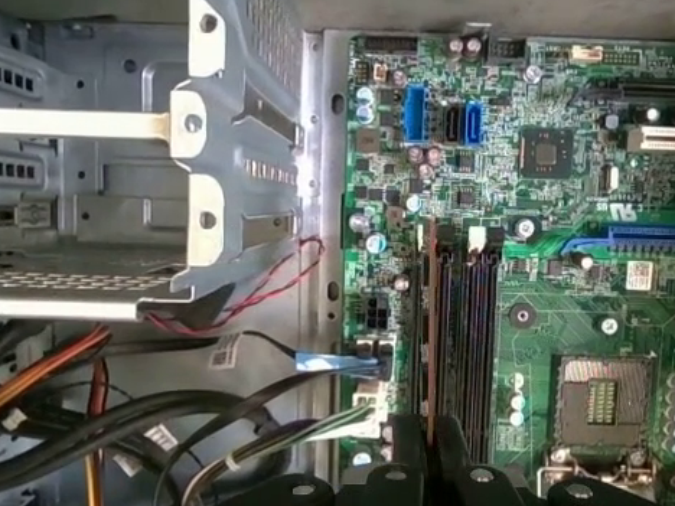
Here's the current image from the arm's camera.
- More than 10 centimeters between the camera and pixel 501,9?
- yes
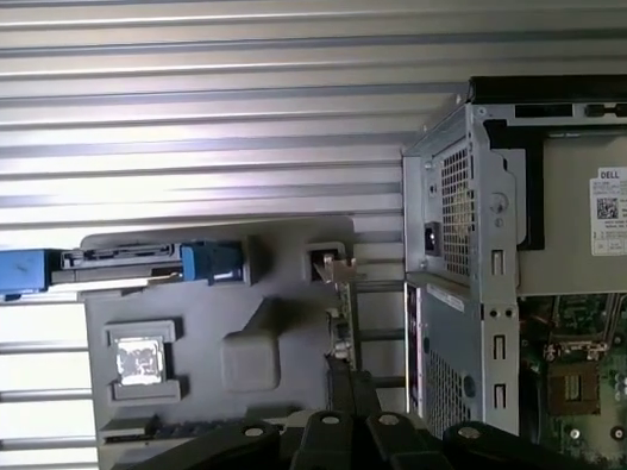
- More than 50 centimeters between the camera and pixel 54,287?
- no
